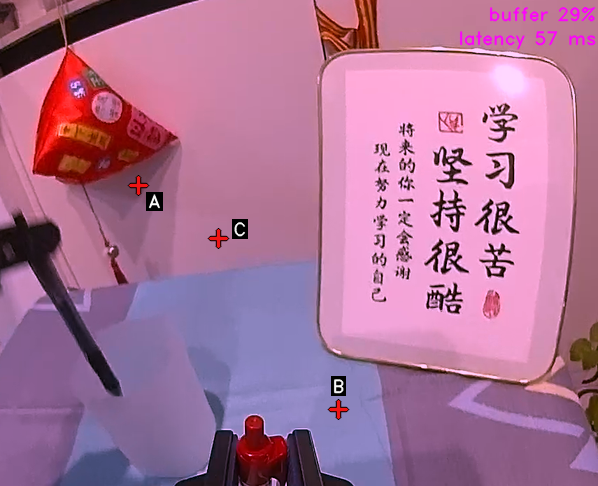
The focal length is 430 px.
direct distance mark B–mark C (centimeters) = 45.2
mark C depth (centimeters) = 69.8
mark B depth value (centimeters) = 29.6
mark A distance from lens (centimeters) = 65.3
